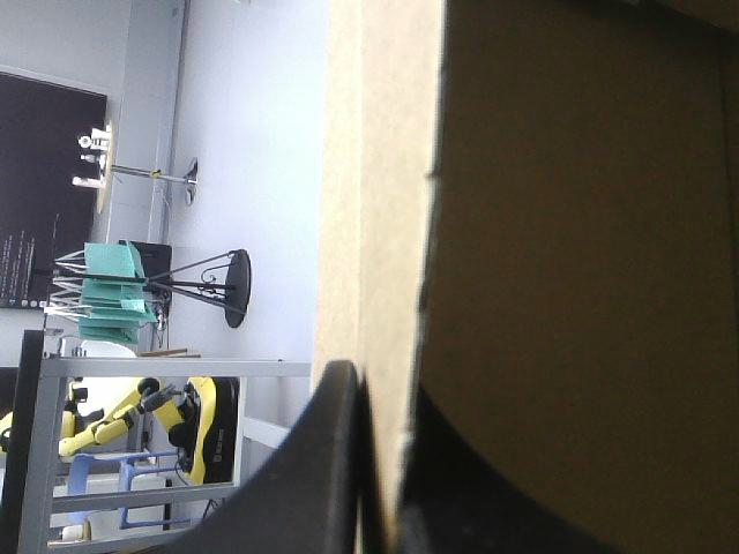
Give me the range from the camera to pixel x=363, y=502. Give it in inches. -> It's 3.5 in away.
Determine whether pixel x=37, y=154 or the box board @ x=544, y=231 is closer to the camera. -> the box board @ x=544, y=231
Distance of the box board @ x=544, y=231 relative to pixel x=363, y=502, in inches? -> Roughly 4.3 in in a straight line.
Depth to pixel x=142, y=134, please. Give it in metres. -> It's roughly 4.193 m from the lens.
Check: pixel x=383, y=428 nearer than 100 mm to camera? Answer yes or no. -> yes
